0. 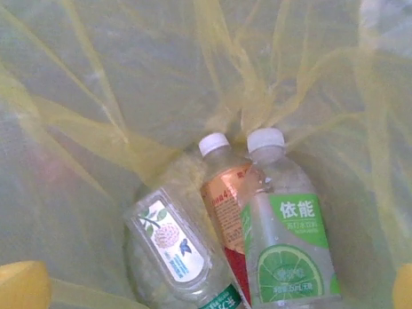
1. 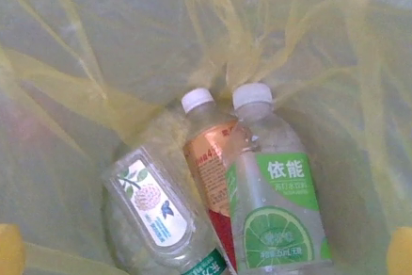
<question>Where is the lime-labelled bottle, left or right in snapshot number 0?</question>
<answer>right</answer>
